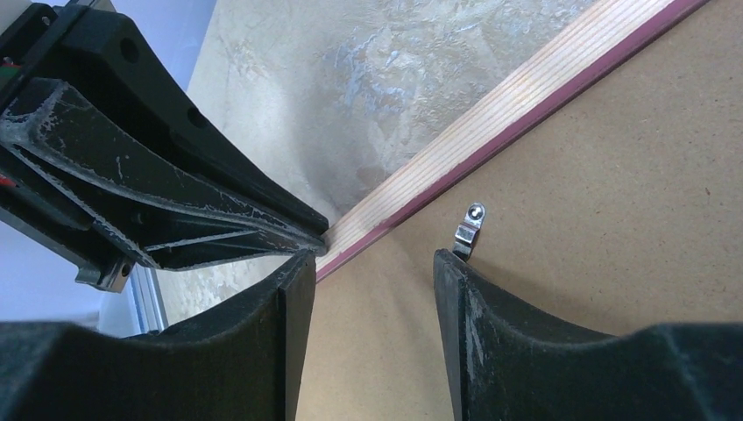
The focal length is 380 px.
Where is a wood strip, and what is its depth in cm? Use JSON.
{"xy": [620, 25], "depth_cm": 10.9}
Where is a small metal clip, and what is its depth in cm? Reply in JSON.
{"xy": [465, 236], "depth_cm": 14.6}
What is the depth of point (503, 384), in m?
0.069
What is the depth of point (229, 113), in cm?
32.0
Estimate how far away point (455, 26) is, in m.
0.164
